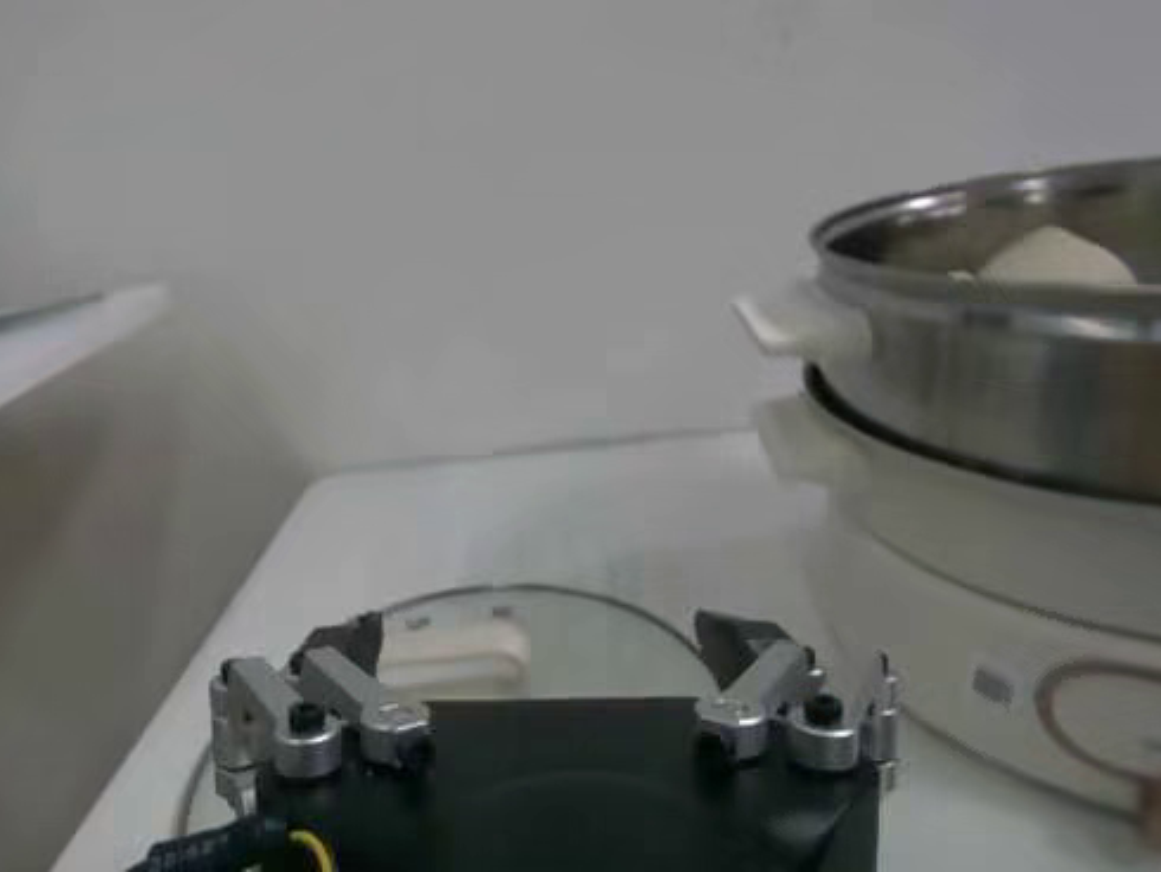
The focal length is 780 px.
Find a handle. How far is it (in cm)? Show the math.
Pixel: (806, 325)
Edge pixels: (745, 321), (868, 321)
Span in pixels = 868 − 745 = 123 px
True span ≈ 5.3 cm
Distance = focal length × true span / span in pixels = 780 × 5.3 / 123 = 33.6 cm
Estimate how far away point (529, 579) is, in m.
0.538
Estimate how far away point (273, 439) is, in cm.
75.0
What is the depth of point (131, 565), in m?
0.811
